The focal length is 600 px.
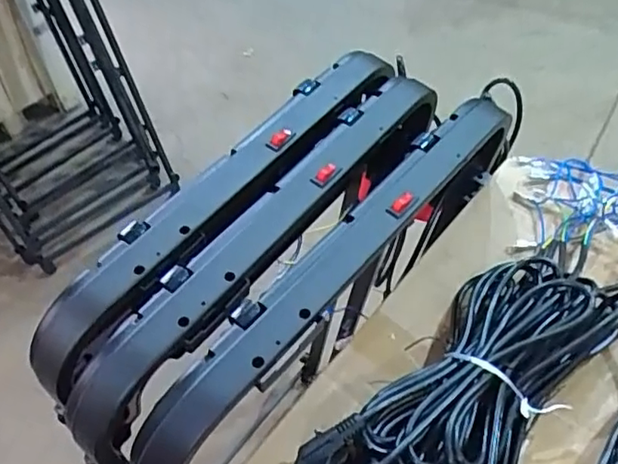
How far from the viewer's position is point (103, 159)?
6.875ft

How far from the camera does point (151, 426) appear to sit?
43.5 cm

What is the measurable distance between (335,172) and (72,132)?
199.2 centimetres

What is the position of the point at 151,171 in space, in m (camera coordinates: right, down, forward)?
(-0.521, -0.199, 1.975)

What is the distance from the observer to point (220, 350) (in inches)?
16.89

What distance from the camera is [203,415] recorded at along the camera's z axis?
0.423 meters

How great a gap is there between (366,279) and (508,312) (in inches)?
11.11

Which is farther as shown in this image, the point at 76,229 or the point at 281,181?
the point at 76,229

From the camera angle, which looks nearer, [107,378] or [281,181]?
[107,378]

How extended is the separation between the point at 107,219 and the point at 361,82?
144.9cm

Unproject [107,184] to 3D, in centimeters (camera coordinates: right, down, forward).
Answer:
(-68.0, -15.9, 201.7)

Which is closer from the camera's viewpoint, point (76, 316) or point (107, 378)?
point (107, 378)

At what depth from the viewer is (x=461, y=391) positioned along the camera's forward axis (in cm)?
47.3

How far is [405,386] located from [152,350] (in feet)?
0.668

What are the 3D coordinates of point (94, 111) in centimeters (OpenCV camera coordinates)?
(-79.4, -44.5, 220.5)

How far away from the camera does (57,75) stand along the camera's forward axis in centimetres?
221.7

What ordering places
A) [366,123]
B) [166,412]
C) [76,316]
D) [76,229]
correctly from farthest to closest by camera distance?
[76,229] > [366,123] > [76,316] > [166,412]

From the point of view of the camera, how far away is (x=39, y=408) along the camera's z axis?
56.97 inches

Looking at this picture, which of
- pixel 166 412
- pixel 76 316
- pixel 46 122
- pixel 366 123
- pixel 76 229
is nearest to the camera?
pixel 166 412

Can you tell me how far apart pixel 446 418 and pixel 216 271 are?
21.3 cm

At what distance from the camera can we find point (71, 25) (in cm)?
196.8

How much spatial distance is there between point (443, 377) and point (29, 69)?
2139 mm

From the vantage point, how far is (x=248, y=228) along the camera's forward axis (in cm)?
49.9
